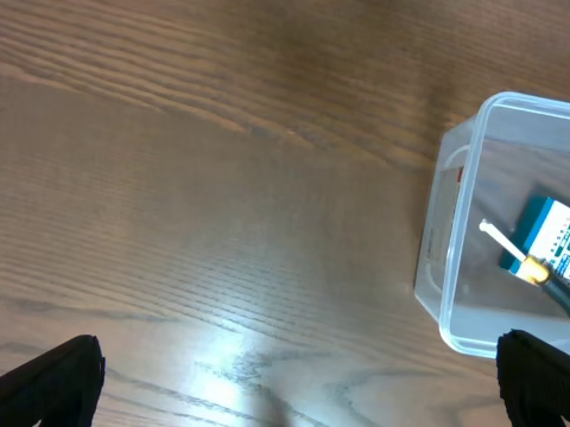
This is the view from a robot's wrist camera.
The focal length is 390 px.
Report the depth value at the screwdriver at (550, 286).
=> 33.1 centimetres
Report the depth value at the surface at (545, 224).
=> 33.0 centimetres
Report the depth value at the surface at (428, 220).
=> 35.0 centimetres
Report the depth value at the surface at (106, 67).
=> 35.0 centimetres
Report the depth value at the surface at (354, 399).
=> 36.1 centimetres
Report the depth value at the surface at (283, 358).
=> 36.0 centimetres
